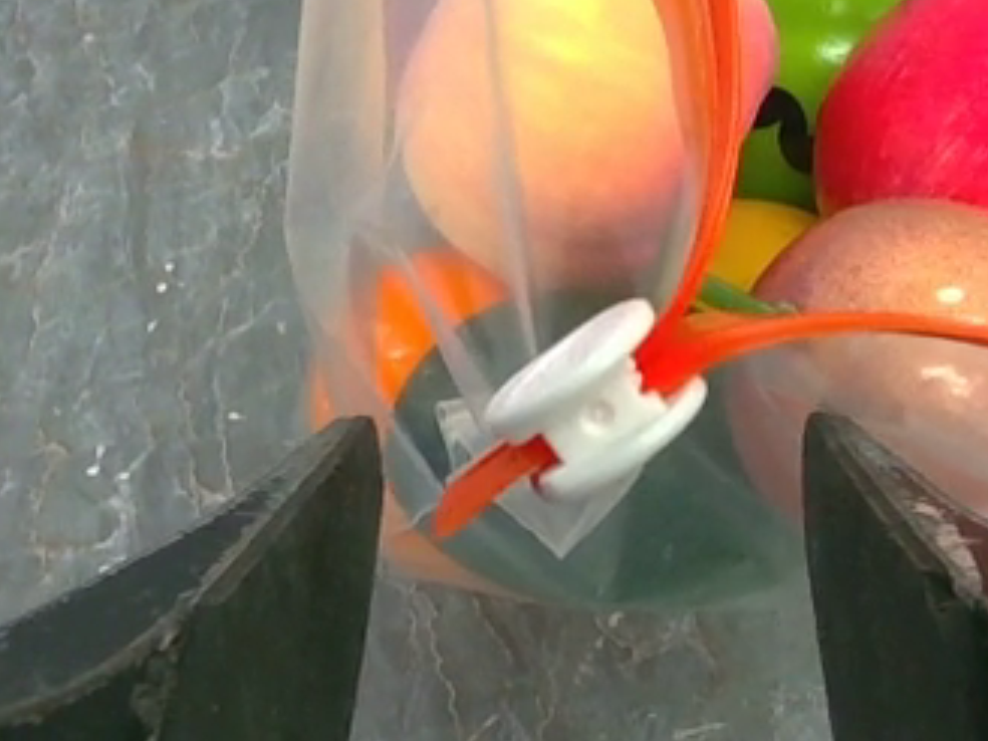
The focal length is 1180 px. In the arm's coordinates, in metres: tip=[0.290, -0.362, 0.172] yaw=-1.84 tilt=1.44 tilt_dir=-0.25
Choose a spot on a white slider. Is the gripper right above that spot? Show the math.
White slider: pixel (576, 396)
Spot straight below the gripper: (587, 439)
Offset right in the image ≈ 0.003 m
Offset up in the image ≈ -0.003 m
Image right, in the arm's axes = (cos(yaw), sin(yaw)) = (cos(-1.84), sin(-1.84)) = (-0.266, -0.964)
Image up, in the arm's axes = (-sin(yaw), cos(yaw)) = (0.964, -0.266)
Move = offset right · image right + offset up · image up = 0.003 · (-0.266, -0.964) + (-0.003) · (0.964, -0.266) = (-0.004, -0.002) m
New position = tip + move = (0.290, -0.362) + (-0.004, -0.002) = (0.286, -0.364) m
Length of the move = √((-0.004)² + (-0.002)²) = 0.004 m
Lined up (within 0.02 m)? 0.004 < 0.02, so yes
